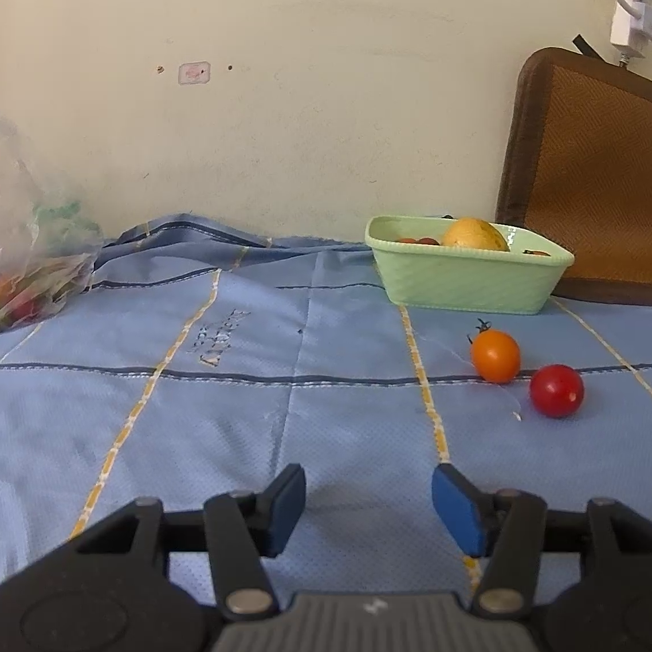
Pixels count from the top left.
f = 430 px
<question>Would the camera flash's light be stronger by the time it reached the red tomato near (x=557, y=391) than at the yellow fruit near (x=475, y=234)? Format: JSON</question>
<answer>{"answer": "yes"}</answer>
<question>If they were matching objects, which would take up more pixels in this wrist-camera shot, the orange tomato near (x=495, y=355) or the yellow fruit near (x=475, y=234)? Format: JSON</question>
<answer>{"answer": "the orange tomato"}</answer>
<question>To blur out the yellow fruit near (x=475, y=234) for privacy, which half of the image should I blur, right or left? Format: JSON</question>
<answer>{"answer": "right"}</answer>
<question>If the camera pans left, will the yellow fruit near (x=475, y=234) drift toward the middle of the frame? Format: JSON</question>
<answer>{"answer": "no"}</answer>
